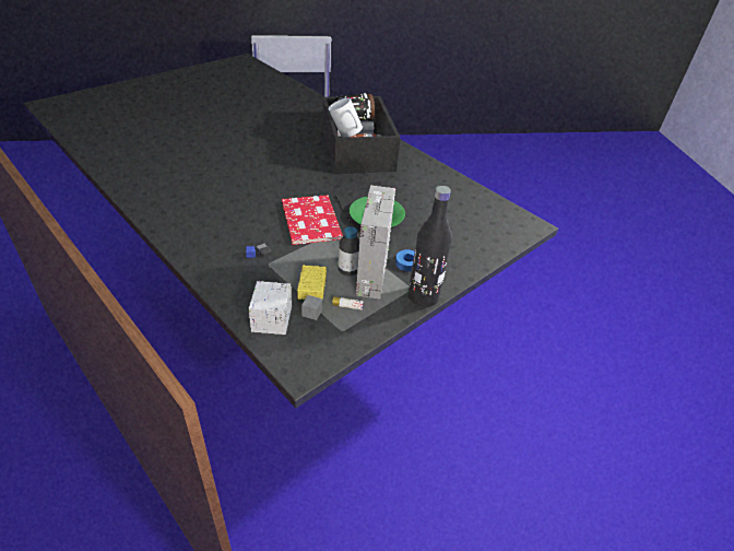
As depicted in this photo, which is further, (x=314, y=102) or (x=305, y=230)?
(x=314, y=102)

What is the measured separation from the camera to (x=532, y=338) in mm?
2496

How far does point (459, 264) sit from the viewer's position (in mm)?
1396

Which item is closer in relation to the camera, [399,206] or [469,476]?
[399,206]

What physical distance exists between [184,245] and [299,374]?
517 mm

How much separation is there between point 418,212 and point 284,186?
1.351ft

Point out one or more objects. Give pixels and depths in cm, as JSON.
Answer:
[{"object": "box", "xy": [375, 242], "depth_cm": 116.5}, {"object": "book", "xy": [311, 220], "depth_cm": 147.3}, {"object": "bottle", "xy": [431, 253], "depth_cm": 115.8}]

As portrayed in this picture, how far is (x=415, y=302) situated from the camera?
1266 mm

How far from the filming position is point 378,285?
1248 millimetres

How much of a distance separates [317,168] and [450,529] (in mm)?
1279

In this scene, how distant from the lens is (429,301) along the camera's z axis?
1256mm

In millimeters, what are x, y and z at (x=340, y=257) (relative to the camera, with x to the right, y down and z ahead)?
(-65, -44, 1306)

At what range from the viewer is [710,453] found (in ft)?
6.898

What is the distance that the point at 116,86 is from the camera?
205.2cm

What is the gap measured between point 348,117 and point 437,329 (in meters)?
1.166

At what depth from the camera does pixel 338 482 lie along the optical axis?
75.21 inches

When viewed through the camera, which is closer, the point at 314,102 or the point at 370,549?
the point at 370,549

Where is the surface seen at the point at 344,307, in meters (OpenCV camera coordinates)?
(-0.052, 0.075, 1.248)
